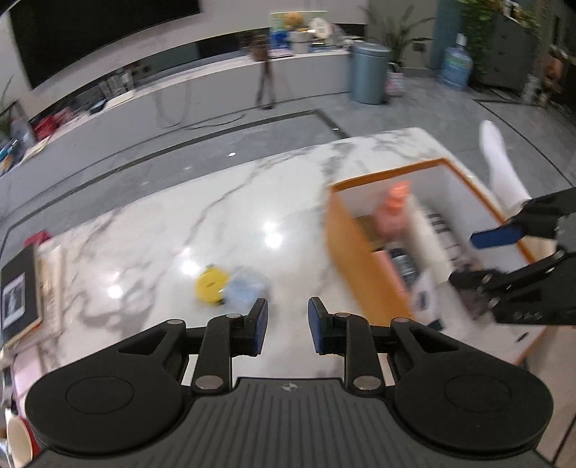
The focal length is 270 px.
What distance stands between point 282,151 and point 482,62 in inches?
91.81

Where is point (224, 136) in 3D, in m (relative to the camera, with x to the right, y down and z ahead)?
(-0.353, -0.573, 1.379)

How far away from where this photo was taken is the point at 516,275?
130 millimetres

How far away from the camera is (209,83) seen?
1.332m

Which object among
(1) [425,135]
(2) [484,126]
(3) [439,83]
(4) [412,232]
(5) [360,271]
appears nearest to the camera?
(5) [360,271]

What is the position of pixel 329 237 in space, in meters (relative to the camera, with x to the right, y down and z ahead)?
(0.058, -0.004, 0.374)

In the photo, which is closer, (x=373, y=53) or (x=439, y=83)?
(x=373, y=53)

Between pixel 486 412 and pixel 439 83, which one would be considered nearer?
pixel 486 412

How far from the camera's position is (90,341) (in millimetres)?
322

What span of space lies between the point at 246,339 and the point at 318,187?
0.424 metres

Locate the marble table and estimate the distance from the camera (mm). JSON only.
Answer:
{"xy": [151, 223], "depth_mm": 462}

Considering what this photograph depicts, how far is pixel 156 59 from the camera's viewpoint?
128.0 centimetres

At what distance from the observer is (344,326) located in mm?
107

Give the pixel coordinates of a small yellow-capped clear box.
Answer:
(230, 288)

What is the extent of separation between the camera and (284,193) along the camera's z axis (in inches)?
19.14

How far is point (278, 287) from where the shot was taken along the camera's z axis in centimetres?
37.6

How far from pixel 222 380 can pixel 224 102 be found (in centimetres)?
169.7

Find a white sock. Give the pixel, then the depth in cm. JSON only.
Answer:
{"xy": [500, 162], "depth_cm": 44.2}

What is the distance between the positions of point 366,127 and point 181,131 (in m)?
1.099

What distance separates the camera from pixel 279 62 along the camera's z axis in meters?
1.373
